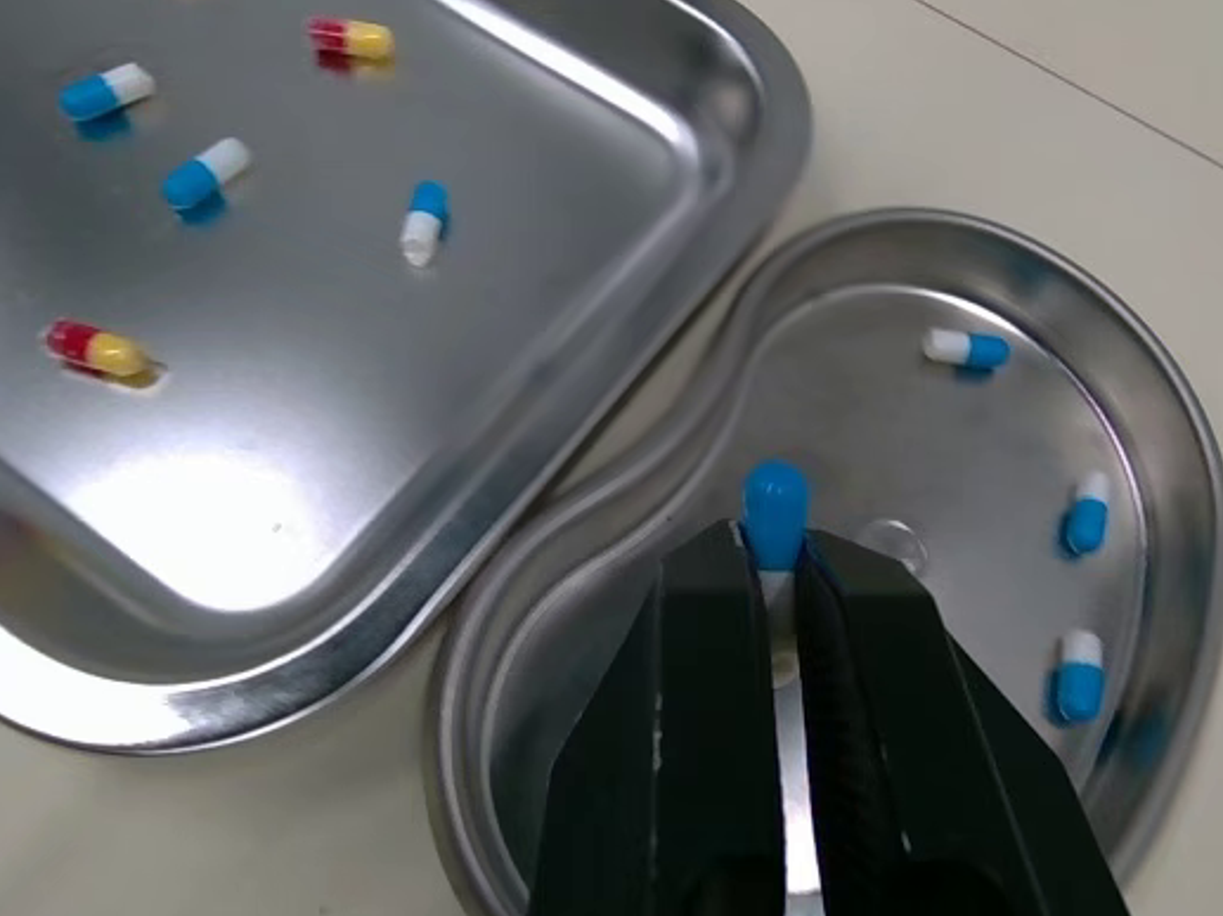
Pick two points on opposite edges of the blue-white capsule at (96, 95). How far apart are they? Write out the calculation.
Real size ≈ 2.1 cm
Opposite edges: (61, 110), (147, 76)
Size in pixels = √((147 − 61)² + (110 − 76)²) = 92 px
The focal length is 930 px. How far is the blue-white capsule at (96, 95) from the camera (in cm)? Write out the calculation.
Depth = focal length × real size / size in pixels = 930 × 2.1 / 92 = 21.2 cm
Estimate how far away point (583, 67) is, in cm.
24.9
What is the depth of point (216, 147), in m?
0.215
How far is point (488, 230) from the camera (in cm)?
22.4
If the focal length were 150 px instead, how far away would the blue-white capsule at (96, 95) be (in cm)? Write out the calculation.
Depth = focal length × real size / size in pixels = 150 × 2.1 / 92 = 3.4 cm
